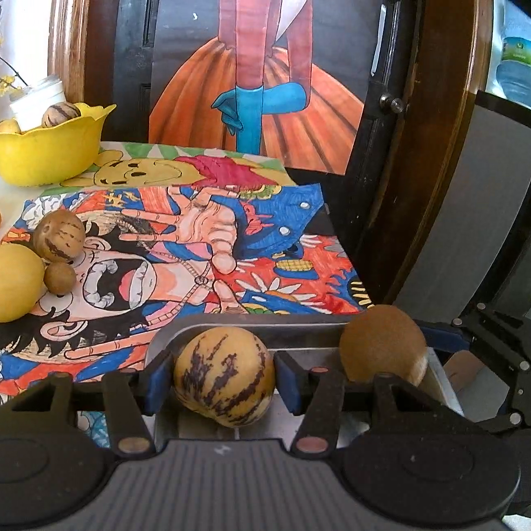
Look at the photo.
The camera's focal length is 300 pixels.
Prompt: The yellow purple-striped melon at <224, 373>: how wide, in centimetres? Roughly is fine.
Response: About 5 cm, judging by the image.

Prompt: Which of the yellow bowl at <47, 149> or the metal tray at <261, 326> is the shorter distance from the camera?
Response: The metal tray is closest.

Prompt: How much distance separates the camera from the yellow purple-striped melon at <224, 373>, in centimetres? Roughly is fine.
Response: 12 cm, roughly.

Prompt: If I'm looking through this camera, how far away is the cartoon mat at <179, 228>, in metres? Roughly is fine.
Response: About 0.30 m from the camera.

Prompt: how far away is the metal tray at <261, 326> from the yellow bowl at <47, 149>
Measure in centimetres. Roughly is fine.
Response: They're about 34 cm apart.

